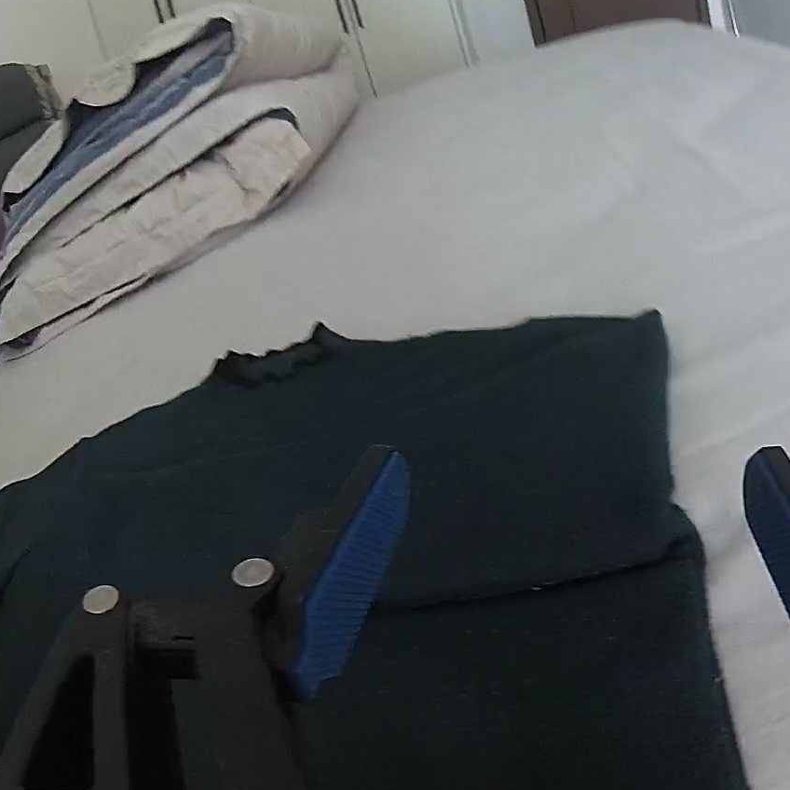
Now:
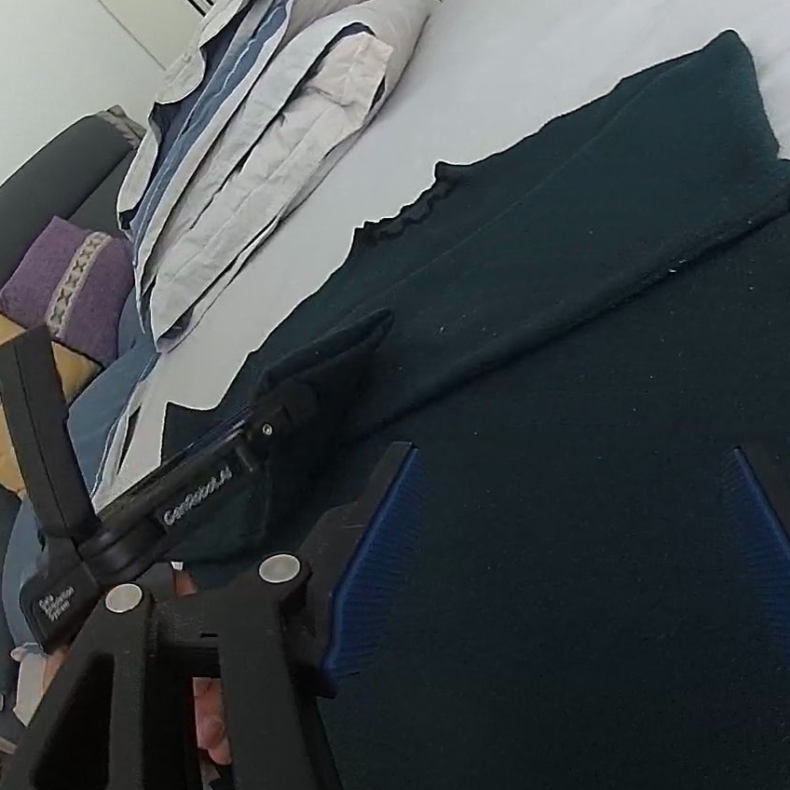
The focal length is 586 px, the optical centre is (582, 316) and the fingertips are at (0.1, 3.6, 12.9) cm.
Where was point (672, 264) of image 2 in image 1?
[537, 583]
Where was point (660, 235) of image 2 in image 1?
[531, 546]
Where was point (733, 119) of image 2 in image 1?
[632, 441]
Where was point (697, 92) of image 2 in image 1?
[601, 383]
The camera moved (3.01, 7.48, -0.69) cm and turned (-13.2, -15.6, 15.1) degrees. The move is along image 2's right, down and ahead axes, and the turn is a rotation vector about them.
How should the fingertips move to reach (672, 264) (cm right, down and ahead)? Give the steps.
Match in image 1: (537, 583)
Lens distortion: too large to triangulate
Depth ≈ 25.0 cm
Right of the camera = (x - centre x) * depth / focal length = (672 - 582) * 25.0 / 586 = 3.8 cm
Down from the camera = (y - centre y) * depth / focal length = (264 - 316) * 25.0 / 586 = -2.2 cm
Offset = (right, down, depth) - fingertips = (3.8, -2.2, 25.0) - (0.1, 3.6, 12.9) = (3.7, -5.8, 12.1) cm
Between the fingers? no
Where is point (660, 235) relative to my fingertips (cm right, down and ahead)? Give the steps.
Match in image 1: (531, 546)
Lens distortion: too large to triangulate
Depth ≈ 26.6 cm
Right of the camera = (x - centre x) * depth / focal length = (660 - 582) * 26.6 / 586 = 3.5 cm
Down from the camera = (y - centre y) * depth / focal length = (235 - 316) * 26.6 / 586 = -3.7 cm
Offset = (right, down, depth) - fingertips = (3.5, -3.7, 26.6) - (0.1, 3.6, 12.9) = (3.4, -7.3, 13.7) cm
Between the fingers? no
